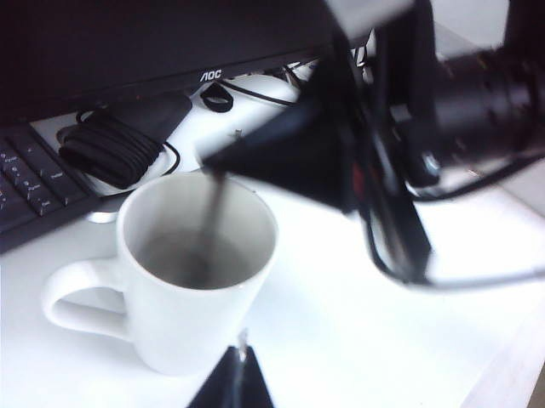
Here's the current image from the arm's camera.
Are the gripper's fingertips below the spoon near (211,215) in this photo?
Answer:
yes
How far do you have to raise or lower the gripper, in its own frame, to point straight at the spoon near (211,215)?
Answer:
down by 4.2 cm
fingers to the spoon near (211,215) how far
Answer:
15.1 cm
